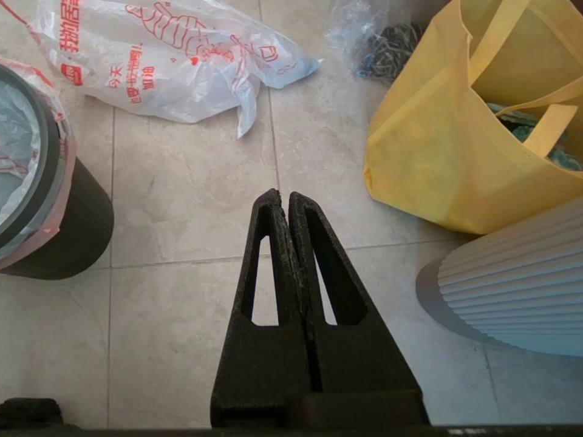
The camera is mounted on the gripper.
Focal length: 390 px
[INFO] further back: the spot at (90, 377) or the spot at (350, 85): The spot at (350, 85)
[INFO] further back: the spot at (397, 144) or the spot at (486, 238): The spot at (397, 144)
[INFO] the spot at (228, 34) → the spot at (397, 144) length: 35 cm
